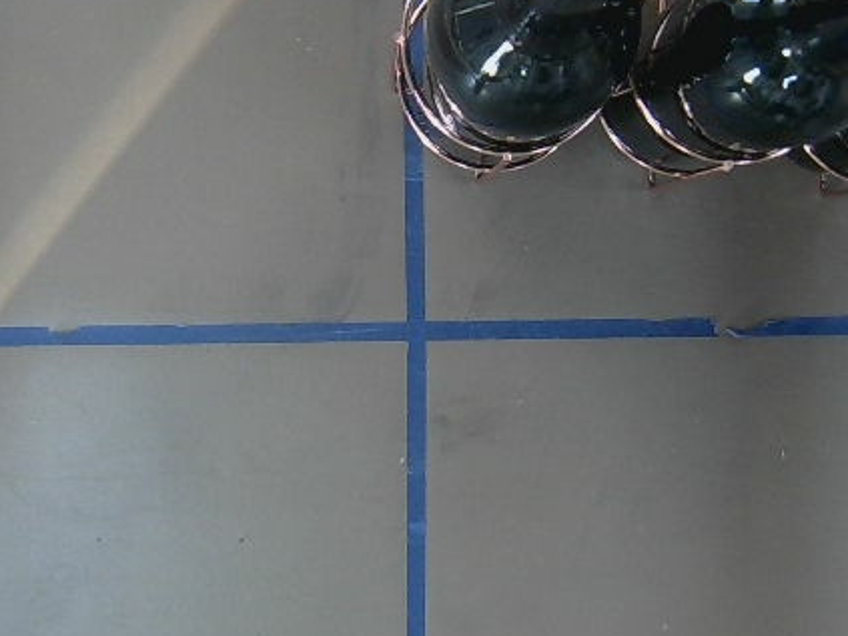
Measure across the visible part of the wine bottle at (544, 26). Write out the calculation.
Real span ≈ 7.0 cm
Opposite edges: (426, 26), (638, 26)
Apparent span = 638 − 426 = 212 px
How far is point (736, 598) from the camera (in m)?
0.493
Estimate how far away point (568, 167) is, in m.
0.468
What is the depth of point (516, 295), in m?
0.475
